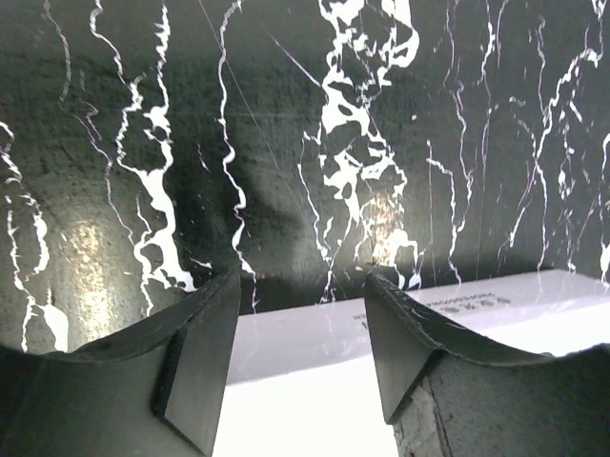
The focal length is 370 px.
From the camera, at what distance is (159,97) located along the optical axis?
169mm

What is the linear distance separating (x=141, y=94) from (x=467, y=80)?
179 mm

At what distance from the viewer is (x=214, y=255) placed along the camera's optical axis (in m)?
0.190

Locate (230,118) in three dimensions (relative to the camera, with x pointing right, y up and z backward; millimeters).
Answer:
(-37, 55, -180)

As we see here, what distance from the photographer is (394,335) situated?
0.332 feet

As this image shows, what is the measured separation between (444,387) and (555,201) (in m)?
0.248

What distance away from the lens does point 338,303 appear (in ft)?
0.707

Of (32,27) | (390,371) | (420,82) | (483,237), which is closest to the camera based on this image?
(390,371)

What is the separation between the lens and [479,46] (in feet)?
0.709

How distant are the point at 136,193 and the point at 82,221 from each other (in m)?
0.027

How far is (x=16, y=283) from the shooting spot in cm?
16.4

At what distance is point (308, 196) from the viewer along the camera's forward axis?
20.0 cm

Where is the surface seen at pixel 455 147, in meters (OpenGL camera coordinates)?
(0.090, 0.051, -0.223)

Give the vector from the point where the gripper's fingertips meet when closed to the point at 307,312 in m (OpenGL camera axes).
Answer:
(0.002, -0.025, -0.055)

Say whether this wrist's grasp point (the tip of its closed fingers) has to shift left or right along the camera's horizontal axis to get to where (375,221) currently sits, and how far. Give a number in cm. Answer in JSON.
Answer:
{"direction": "right", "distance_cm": 4.2}

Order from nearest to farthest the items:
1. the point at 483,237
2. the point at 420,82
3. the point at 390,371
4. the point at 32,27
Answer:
1. the point at 390,371
2. the point at 32,27
3. the point at 420,82
4. the point at 483,237

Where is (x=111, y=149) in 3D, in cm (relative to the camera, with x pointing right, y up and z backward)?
(-8.8, 3.7, -16.6)

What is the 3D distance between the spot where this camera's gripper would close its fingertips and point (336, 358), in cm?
3.8

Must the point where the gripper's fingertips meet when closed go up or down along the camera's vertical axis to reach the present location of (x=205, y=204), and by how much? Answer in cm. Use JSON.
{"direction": "up", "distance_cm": 3.3}

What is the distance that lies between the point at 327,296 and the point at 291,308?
0.022 metres

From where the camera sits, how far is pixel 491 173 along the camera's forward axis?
0.773ft

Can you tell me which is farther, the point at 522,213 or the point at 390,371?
the point at 522,213

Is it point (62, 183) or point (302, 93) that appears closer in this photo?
point (62, 183)

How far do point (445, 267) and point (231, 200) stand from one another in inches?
5.59

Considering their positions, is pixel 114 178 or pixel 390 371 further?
pixel 114 178

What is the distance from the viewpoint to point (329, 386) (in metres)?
0.154

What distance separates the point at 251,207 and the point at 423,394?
13.4 cm
